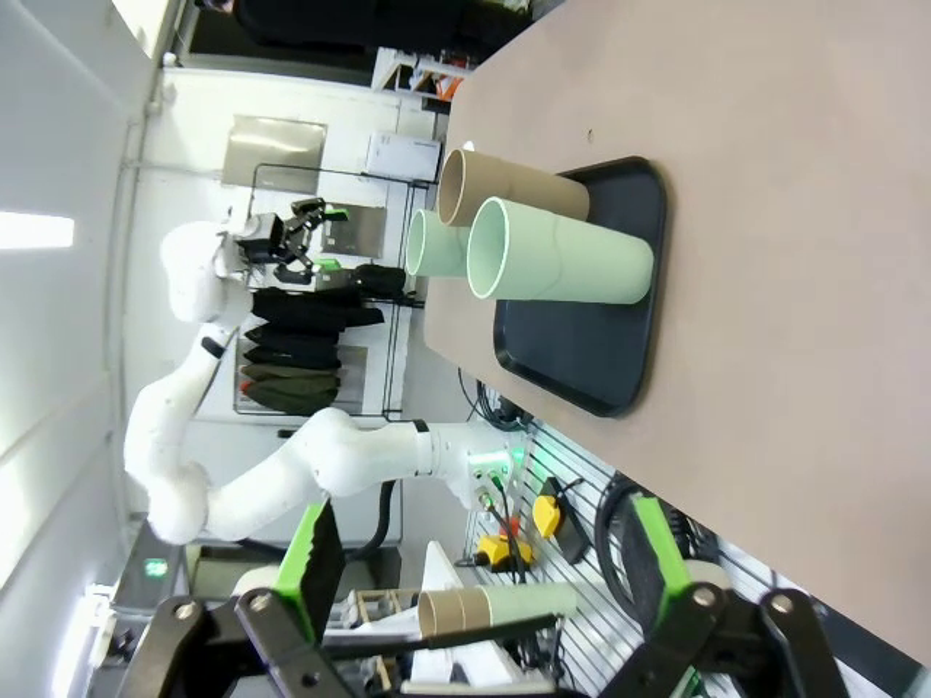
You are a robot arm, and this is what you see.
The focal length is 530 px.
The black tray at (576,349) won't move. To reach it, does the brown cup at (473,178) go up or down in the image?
Down.
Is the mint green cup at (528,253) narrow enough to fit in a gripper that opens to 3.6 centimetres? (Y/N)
N.
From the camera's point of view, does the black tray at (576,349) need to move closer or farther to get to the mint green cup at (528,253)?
Closer.
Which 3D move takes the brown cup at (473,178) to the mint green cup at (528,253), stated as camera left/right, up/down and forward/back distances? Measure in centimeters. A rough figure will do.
Right 4 centimetres, down 10 centimetres, back 10 centimetres.
